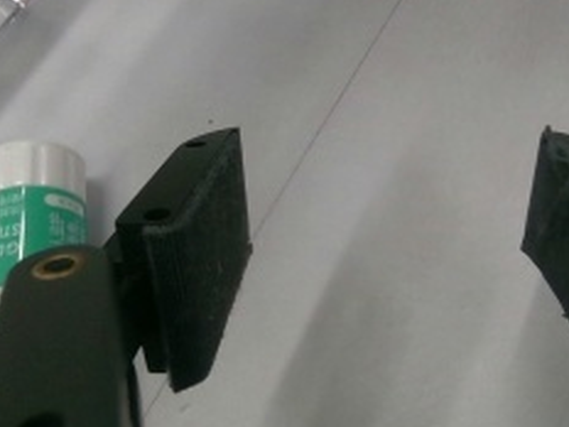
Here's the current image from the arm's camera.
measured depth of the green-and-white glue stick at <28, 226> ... 0.141 m.
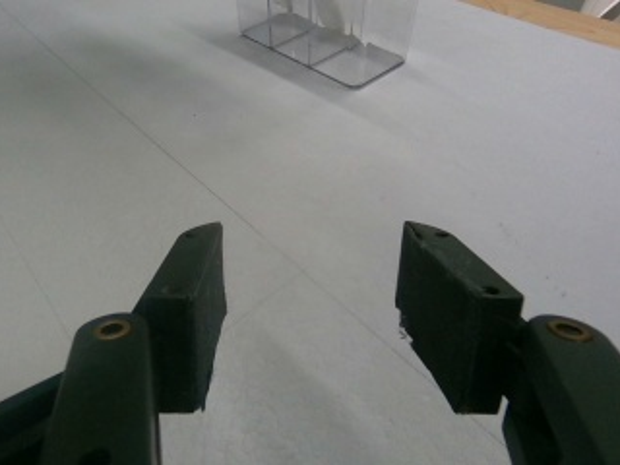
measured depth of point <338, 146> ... 0.244 m.
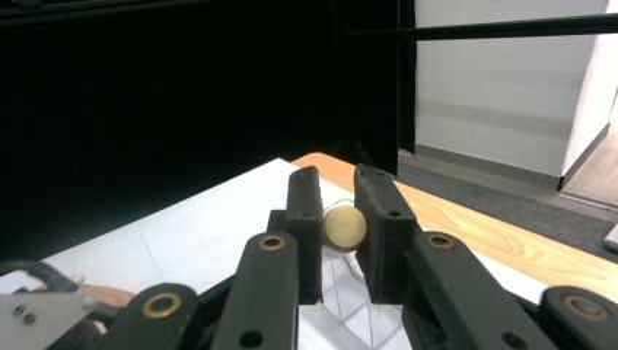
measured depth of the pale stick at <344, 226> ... 0.087 m.
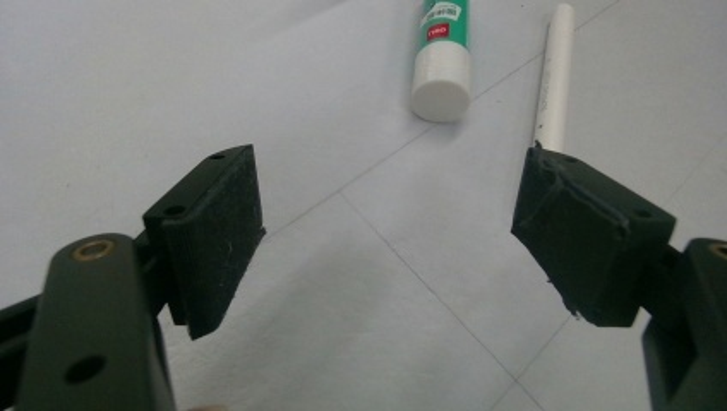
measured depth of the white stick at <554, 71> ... 0.182 m.
